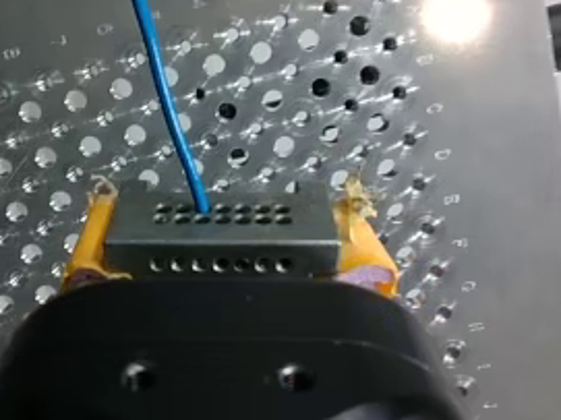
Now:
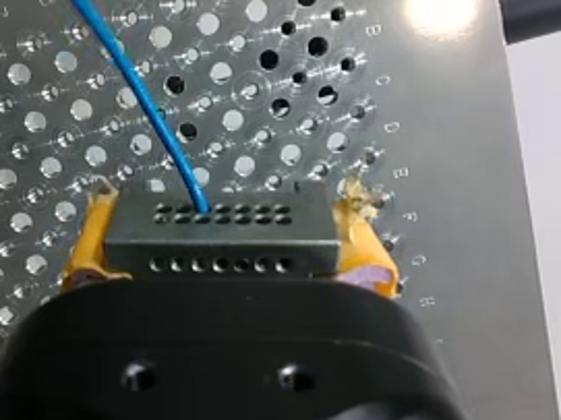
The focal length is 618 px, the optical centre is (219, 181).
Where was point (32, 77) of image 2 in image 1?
[87, 103]
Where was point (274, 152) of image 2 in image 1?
[324, 177]
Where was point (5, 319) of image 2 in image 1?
hidden
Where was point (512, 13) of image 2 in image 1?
out of view
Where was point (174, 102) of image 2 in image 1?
[226, 128]
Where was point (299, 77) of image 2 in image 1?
[350, 104]
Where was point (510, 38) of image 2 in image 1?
[560, 65]
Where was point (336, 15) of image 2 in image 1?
[388, 45]
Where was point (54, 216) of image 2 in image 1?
hidden
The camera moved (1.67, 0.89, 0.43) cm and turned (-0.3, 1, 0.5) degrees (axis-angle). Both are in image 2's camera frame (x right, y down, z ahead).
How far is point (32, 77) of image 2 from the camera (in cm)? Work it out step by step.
In image 1: (87, 103)
Lens distortion: small
Without the rotation = (87, 103) rotated by (0.3, -1, -0.5) degrees = (75, 101)
Disparity in x = 75 - 32 = 43 px
Pixels from centre = 75 - 219 = -144 px
Depth = (focal length × move right - pixels from centre × move ahead) / disparity = (618 × 1.67 - (-144) × 0.43) / 43 = (1032.06 - (-61.92)) / 43 = 1093.98 / 43 = 25.4 cm
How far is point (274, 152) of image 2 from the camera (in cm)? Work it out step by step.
In image 1: (324, 177)
Lens distortion: small
Without the rotation = (324, 177) rotated by (0.3, -1, -0.5) degrees = (313, 173)
Disparity in x = 313 - 274 = 39 px
Pixels from centre = 313 - 219 = 94 px
Depth = (focal length × move right - pixels from centre × move ahead) / disparity = (618 × 1.67 - 94 × 0.43) / 39 = (1032.06 - 40.42) / 39 = 991.64 / 39 = 25.4 cm
